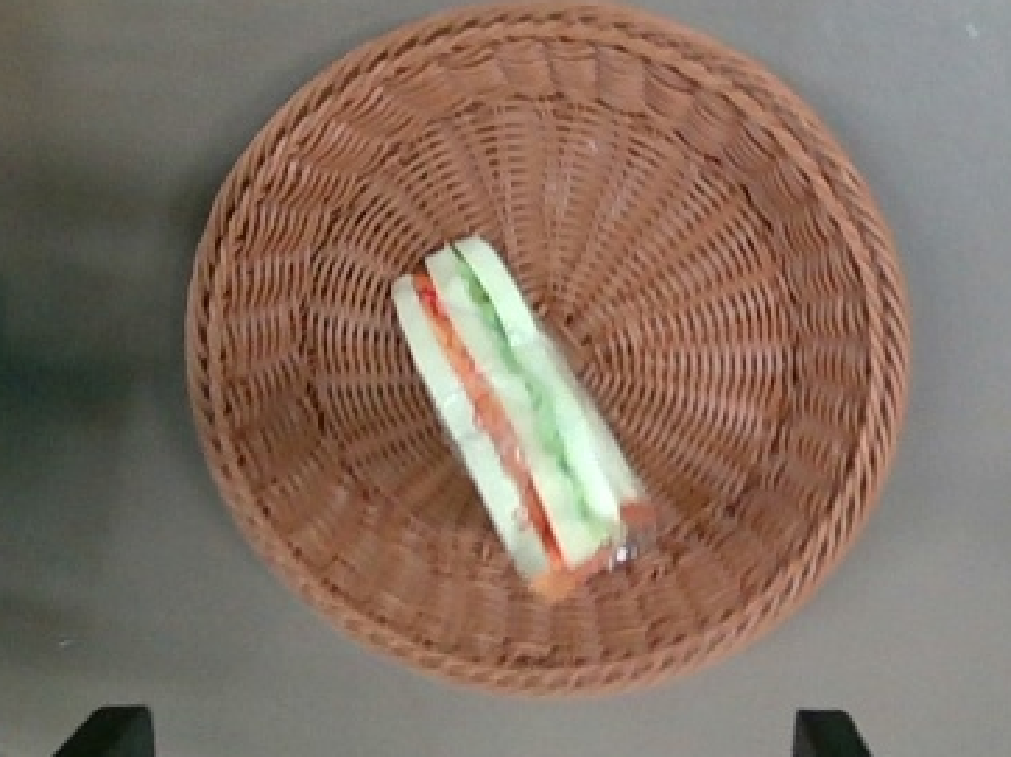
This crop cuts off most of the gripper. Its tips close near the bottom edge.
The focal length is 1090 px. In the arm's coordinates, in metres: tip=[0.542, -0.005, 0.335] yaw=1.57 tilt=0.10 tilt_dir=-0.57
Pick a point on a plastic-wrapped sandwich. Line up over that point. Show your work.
Plastic-wrapped sandwich: pixel (518, 417)
Going straight down, the gripper lands at: (571, 315)
Offset right in the picture ≈ -0.018 m
Offset up in the picture ≈ -0.025 m
Picture right, in the arm's axes = (cos(yaw), sin(yaw)) = (cos(1.57), sin(1.57)) = (0.001, 1.000)
Picture up, in the arm's axes = (-sin(yaw), cos(yaw)) = (-1.000, 0.001)
Move = offset right × picture right + offset up × picture up = -0.018 × (0.001, 1.000) + (-0.025) × (-1.000, 0.001) = (0.025, -0.018) m
Target = tip + move = (0.542, -0.005) + (0.025, -0.018) = (0.567, -0.023) m
Distance to move = √(0.025² + (-0.018)²) = 0.031 m
Lined up before moving (within 0.02 m)? 0.031 ≥ 0.02, so no
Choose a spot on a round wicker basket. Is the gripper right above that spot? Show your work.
Round wicker basket: pixel (780, 196)
Going straight down, the gripper lands at: (571, 315)
Offset right in the picture ≈ 0.086 m
Offset up in the picture ≈ 0.052 m
Picture right, in the arm's axes = (cos(yaw), sin(yaw)) = (cos(1.57), sin(1.57)) = (0.001, 1.000)
Picture up, in the arm's axes = (-sin(yaw), cos(yaw)) = (-1.000, 0.001)
Move = offset right × picture right + offset up × picture up = 0.086 × (0.001, 1.000) + 0.052 × (-1.000, 0.001) = (-0.052, 0.086) m
Target = tip + move = (0.542, -0.005) + (-0.052, 0.086) = (0.490, 0.081) m
Distance to move = √((-0.052)² + 0.086²) = 0.100 m
Lined up (within 0.02 m)? 0.100 ≥ 0.02, so no
